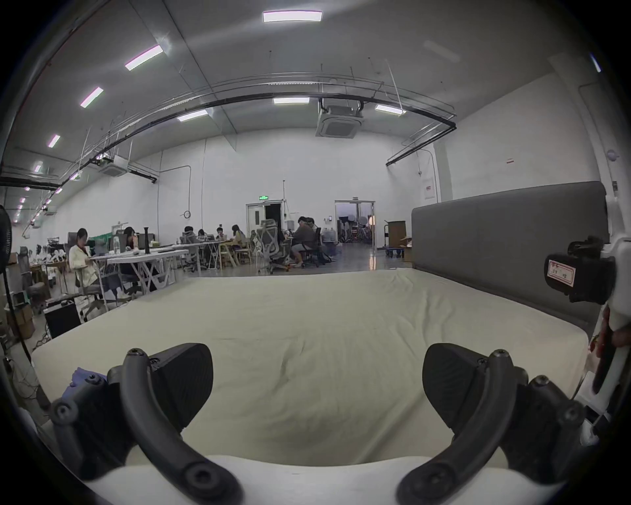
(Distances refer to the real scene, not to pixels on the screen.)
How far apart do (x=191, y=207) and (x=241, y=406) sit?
27.289 feet

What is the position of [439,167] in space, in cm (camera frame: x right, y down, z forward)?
(513.6, -353.7, 613.0)

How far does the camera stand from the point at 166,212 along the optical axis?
20.907 ft

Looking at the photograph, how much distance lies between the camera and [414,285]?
1007 millimetres

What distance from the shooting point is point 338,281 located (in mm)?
1238

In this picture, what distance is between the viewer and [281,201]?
22.954 ft

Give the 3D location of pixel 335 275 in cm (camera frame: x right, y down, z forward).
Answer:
(15.1, 16.8, 142.9)

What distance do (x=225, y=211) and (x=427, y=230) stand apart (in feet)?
23.739

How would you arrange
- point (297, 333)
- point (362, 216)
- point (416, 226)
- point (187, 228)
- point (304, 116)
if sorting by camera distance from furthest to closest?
point (362, 216), point (304, 116), point (187, 228), point (416, 226), point (297, 333)

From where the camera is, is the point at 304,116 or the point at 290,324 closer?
the point at 290,324

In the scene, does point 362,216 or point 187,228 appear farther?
point 362,216

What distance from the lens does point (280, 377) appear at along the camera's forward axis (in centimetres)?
36.4

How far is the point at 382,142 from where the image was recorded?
23.477 ft

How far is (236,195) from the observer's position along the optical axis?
6.755 meters

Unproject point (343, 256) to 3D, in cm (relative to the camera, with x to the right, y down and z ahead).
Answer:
(93.0, 11.3, 614.5)

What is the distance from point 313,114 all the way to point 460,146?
5.884 meters

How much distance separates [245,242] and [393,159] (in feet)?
23.012

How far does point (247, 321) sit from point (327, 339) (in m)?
0.329

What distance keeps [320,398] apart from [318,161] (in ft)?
25.610

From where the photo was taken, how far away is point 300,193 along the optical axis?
7080mm

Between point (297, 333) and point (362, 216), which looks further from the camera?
point (362, 216)

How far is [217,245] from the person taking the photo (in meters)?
4.687

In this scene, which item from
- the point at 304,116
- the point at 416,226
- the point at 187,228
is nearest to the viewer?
the point at 416,226
